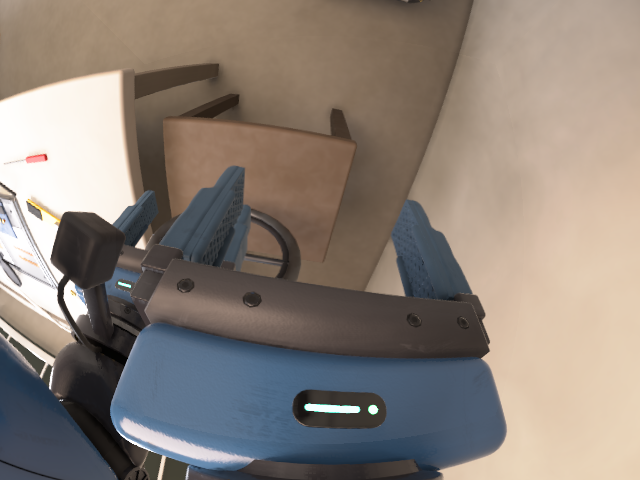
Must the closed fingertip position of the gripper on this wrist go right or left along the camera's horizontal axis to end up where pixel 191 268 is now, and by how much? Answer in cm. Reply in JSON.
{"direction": "left", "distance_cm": 3.7}

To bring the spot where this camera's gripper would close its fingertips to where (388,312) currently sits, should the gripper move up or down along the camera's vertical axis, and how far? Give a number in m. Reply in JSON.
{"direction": "down", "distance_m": 0.042}

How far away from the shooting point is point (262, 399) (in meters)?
0.04

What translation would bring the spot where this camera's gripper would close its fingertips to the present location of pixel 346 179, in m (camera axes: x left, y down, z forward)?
(-0.072, -0.147, 0.558)

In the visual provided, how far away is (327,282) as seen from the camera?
1855 mm

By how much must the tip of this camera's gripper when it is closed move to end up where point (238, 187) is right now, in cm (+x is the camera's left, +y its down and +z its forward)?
(4.5, -0.5, -2.1)

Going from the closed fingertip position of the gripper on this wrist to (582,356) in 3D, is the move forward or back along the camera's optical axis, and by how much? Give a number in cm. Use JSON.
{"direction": "forward", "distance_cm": 14.2}

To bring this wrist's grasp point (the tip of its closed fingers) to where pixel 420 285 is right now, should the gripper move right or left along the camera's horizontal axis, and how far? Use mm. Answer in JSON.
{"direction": "right", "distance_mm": 45}

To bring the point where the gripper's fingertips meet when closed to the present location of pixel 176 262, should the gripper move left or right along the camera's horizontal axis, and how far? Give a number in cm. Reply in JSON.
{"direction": "left", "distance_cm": 4.2}

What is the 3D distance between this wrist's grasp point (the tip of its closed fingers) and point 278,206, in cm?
63.4

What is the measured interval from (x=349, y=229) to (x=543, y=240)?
1145 mm

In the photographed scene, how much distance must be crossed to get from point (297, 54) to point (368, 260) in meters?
1.30

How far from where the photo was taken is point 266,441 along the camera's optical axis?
0.117 feet

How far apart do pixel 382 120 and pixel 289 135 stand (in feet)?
2.32

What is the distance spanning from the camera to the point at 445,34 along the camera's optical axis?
2.747 ft

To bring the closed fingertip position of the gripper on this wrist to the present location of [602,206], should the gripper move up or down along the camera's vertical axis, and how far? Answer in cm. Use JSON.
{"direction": "up", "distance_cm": 4.7}

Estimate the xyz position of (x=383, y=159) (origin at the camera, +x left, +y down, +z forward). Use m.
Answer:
(-0.328, -0.416, 1.272)

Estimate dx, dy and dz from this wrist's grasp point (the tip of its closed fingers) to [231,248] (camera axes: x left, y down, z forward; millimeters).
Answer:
(69, 29, 36)

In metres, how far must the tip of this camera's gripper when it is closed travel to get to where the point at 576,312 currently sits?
0.60

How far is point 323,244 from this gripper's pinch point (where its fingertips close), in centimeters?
70.5
